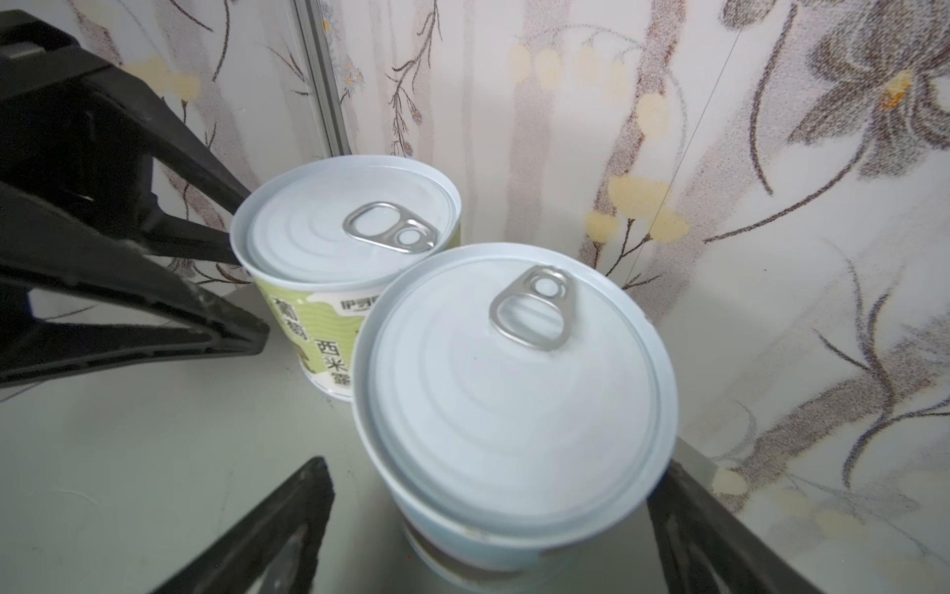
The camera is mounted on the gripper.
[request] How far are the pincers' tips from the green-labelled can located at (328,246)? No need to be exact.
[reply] Estimated at 8 cm.
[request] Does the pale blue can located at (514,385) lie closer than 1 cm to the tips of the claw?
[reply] no
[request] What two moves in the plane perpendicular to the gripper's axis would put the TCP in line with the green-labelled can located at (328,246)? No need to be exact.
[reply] It's 5 cm left and 5 cm up in the gripper's frame.
